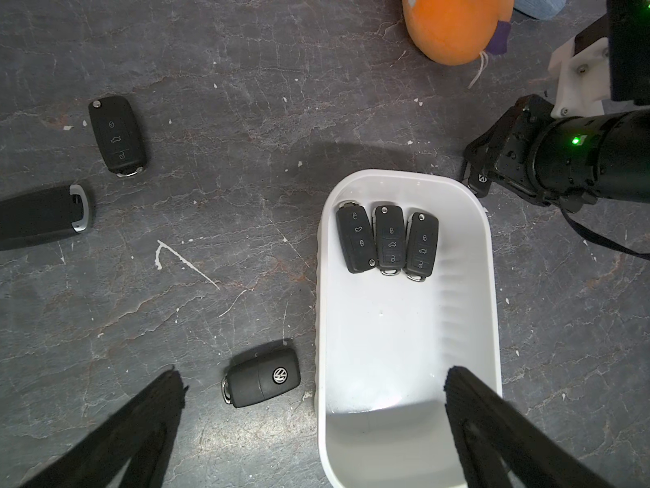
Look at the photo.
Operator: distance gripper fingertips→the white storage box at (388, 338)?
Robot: 210 mm
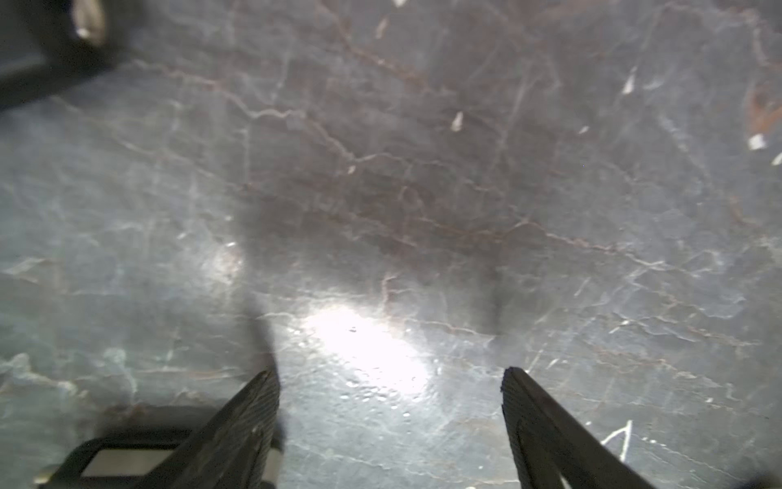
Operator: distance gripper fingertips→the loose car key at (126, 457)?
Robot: 89 mm
